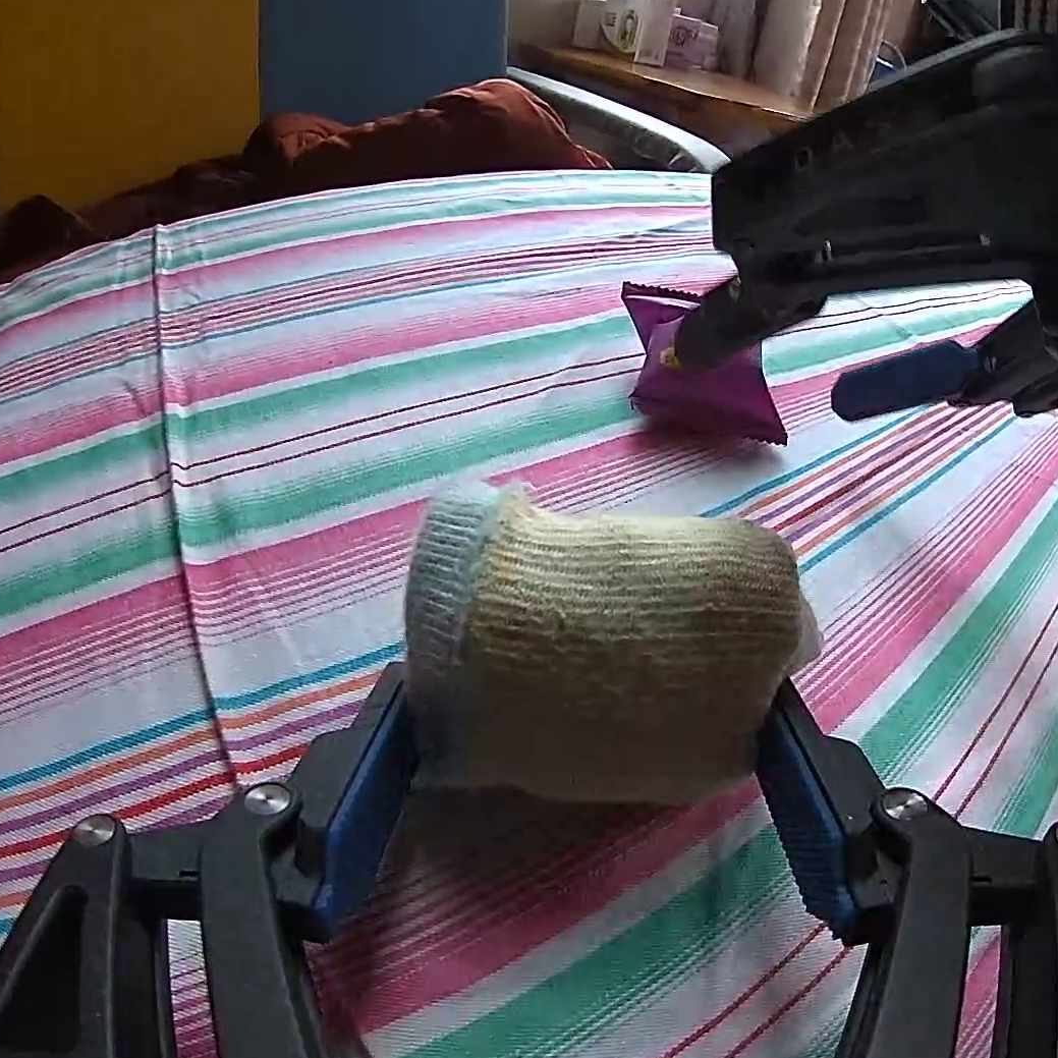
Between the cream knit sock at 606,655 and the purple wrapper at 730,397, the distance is 13.7 centimetres.
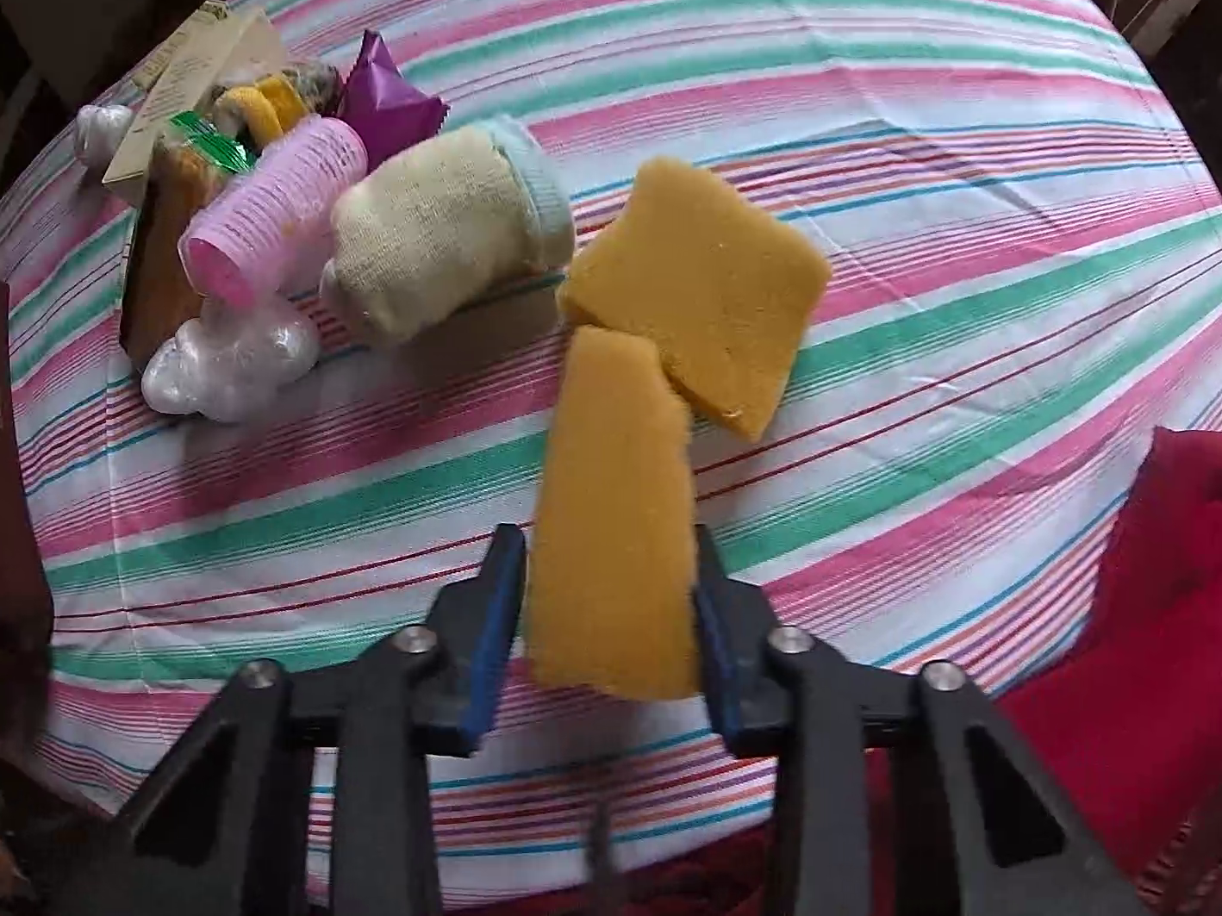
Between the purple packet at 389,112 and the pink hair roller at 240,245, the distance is 6.7 centimetres.
